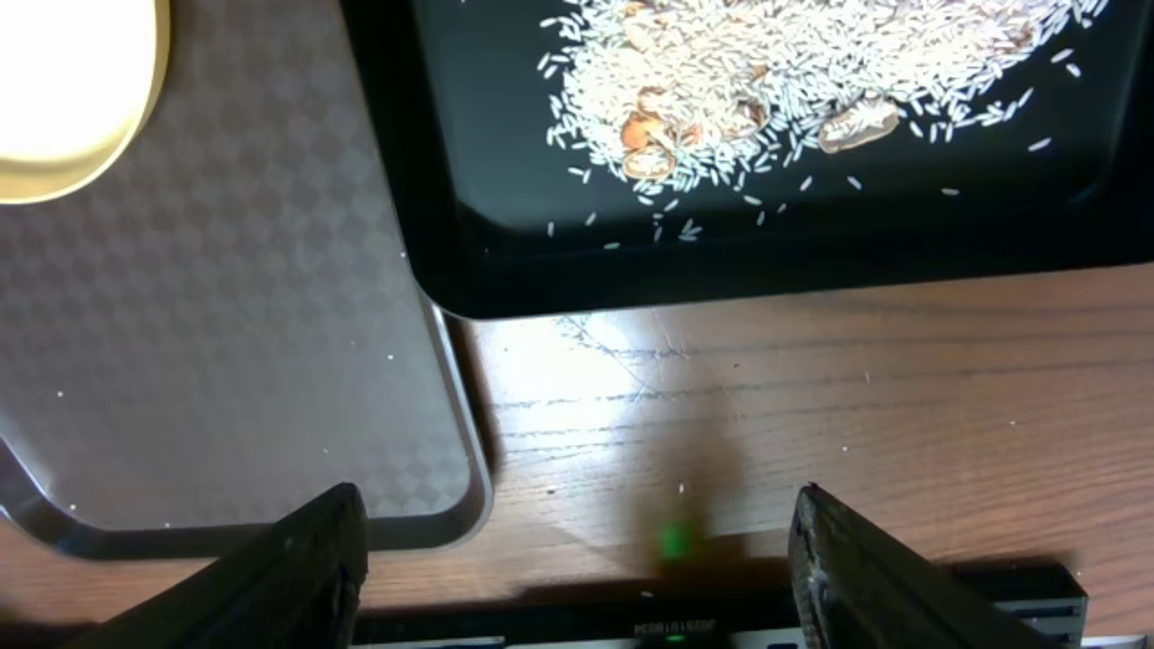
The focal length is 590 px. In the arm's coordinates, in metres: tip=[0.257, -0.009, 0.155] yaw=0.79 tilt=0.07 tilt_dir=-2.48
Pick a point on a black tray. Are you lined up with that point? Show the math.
Black tray: at (1048, 213)
Where the gripper would land: (602, 244)
Error right in the image ~ 0.171 m
Error up in the image ~ 0.019 m
Image right, in the arm's axes = (cos(yaw), sin(yaw)) = (cos(0.79), sin(0.79)) = (0.704, 0.710)
Image up, in the arm's axes = (-sin(yaw), cos(yaw)) = (-0.710, 0.704)
Move = error right * image right + error up * image up = 0.171 * (0.704, 0.710) + 0.019 * (-0.710, 0.704) = (0.107, 0.135) m
Target = tip + move = (0.257, -0.009) + (0.107, 0.135) = (0.364, 0.126) m
Distance to move = sqrt(0.107**2 + 0.135**2) = 0.172 m
Lined up (within 0.02 m)? 0.172 >= 0.02, so no
